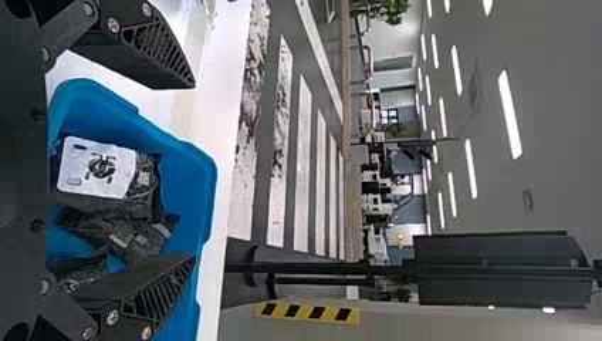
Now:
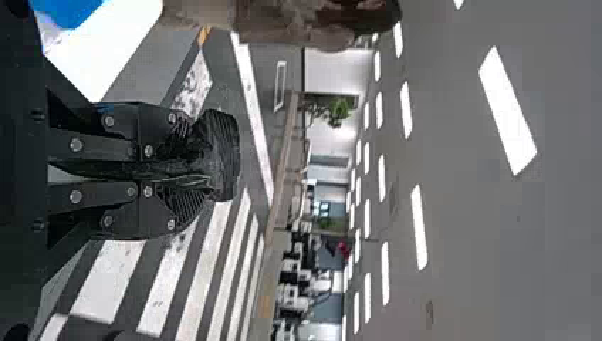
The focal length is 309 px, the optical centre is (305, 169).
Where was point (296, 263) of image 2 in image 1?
[374, 173]
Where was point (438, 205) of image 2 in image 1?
[533, 87]
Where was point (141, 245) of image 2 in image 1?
[253, 178]
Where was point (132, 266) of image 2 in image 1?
[251, 196]
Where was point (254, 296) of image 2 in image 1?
[344, 207]
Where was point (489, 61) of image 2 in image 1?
out of view
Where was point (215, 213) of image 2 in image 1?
[299, 138]
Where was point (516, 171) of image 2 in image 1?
out of view
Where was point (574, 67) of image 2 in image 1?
out of view
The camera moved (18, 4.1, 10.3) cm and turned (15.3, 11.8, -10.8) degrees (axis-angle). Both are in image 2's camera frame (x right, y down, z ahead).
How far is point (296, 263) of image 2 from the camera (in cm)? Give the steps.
Match in image 1: (374, 173)
Lens distortion: small
Without the rotation = (374, 173) rotated by (-15.3, -11.8, 10.8) degrees = (301, 264)
Parallax in x = 301 − 296 = 5 px, too small to triangulate
Depth by eye ≈ 940.4 cm
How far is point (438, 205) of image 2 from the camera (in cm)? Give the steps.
Match in image 1: (533, 87)
Lens distortion: small
Without the rotation = (533, 87) rotated by (-15.3, -11.8, 10.8) degrees = (446, 208)
Parallax in x = 446 − 438 = 8 px, too small to triangulate
Depth by eye ≈ 403.1 cm
